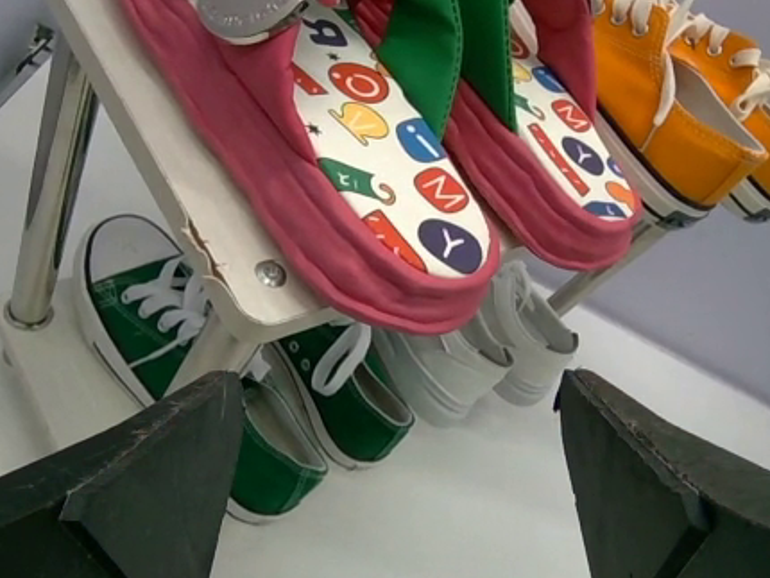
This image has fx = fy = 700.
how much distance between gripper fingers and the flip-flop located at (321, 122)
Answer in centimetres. 13.5
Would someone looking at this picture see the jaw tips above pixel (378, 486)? yes
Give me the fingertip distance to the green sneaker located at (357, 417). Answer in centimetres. 37.2
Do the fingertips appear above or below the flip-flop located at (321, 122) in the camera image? below
